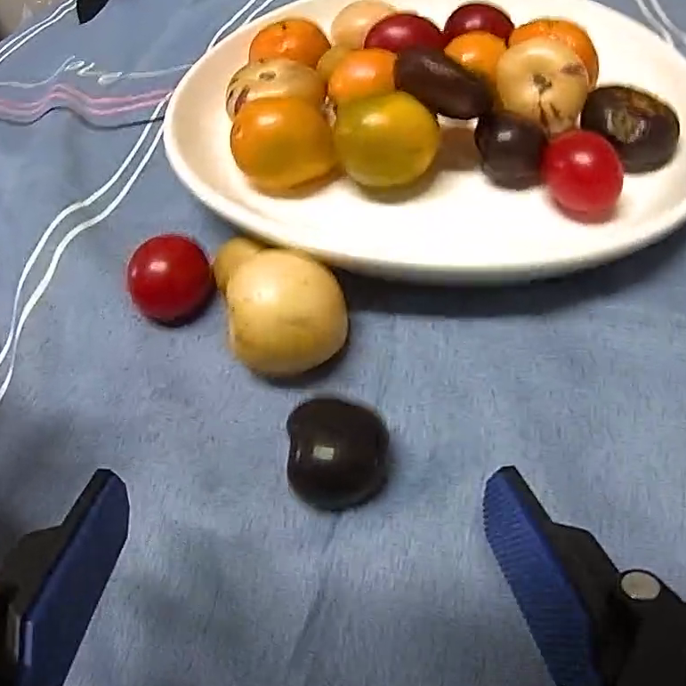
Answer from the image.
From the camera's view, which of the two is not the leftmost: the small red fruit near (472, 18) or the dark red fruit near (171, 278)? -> the small red fruit
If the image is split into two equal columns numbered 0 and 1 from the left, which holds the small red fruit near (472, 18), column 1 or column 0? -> column 1
